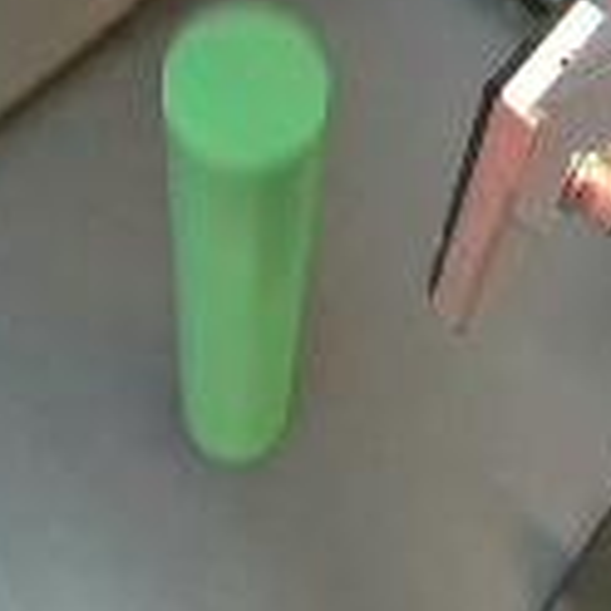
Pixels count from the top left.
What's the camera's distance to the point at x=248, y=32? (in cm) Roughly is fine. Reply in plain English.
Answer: It's 15 centimetres away.
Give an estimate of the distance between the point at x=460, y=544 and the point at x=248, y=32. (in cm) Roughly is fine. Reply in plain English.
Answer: It's about 13 centimetres.
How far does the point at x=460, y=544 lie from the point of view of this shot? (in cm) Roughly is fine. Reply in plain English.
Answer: Estimated at 22 centimetres.
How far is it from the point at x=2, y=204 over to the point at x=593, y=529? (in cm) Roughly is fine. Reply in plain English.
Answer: Roughly 20 centimetres.
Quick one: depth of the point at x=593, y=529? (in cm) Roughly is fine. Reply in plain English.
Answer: Somewhere near 23 centimetres.
